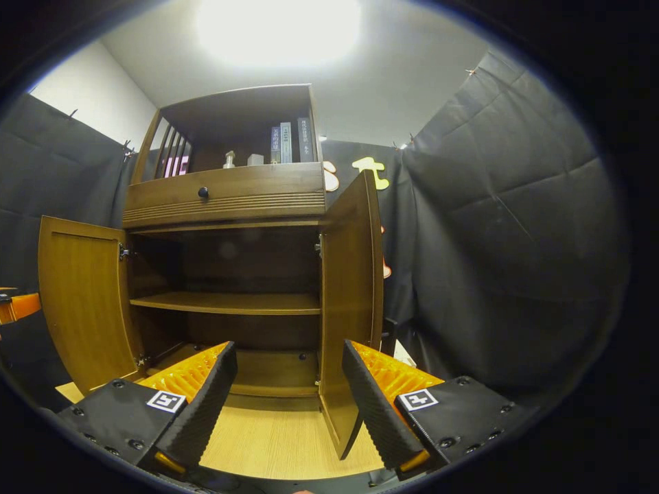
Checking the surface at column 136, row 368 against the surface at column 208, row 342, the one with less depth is the surface at column 136, row 368.
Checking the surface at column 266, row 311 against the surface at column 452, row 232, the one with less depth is the surface at column 266, row 311.
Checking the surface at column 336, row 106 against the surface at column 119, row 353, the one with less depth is the surface at column 119, row 353.
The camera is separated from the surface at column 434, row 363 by 31.6 inches.
